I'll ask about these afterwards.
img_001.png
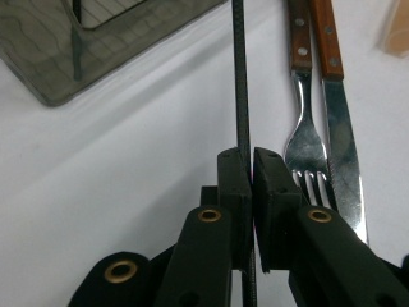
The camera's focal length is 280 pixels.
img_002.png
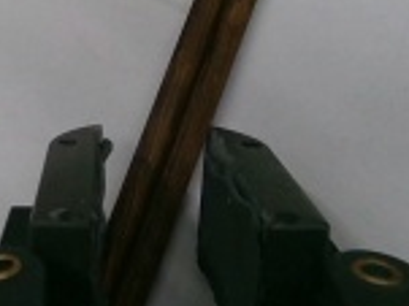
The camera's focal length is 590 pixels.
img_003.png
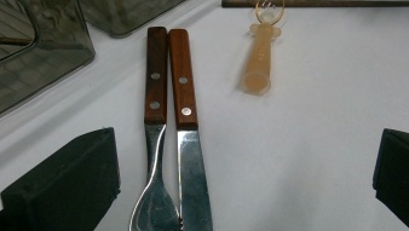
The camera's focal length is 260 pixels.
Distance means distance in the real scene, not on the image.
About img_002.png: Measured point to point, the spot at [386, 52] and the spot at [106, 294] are 3 inches apart.
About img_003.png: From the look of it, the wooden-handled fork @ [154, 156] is 6 inches from the camera.
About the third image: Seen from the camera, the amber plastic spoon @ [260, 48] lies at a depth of 8 inches.
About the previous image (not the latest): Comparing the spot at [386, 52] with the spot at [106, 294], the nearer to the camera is the spot at [106, 294].
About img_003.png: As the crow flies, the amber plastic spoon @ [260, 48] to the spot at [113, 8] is 5 inches.
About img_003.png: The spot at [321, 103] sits 7 inches from the camera.
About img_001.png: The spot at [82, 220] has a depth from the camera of 5 inches.
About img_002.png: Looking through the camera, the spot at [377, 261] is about 3 inches away.
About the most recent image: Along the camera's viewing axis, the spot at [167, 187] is 6 inches out.
